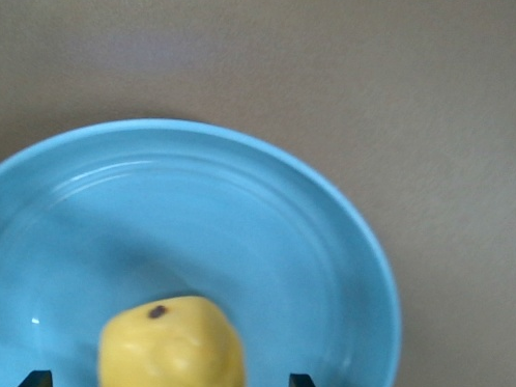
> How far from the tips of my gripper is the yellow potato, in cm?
2
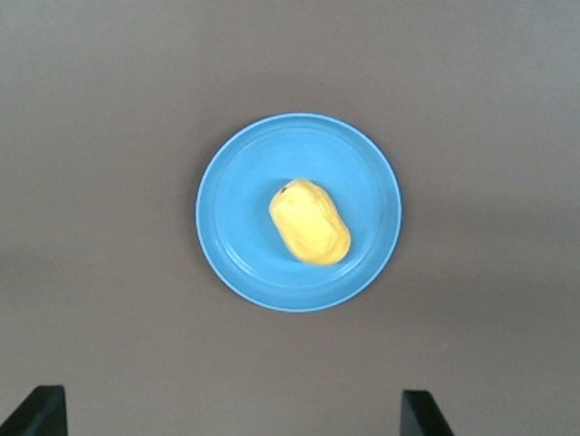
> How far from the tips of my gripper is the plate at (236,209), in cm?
40
